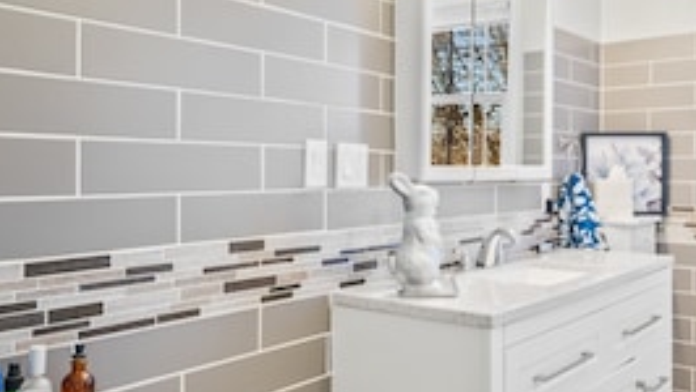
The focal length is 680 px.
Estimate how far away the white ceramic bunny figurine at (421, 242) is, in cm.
165.7
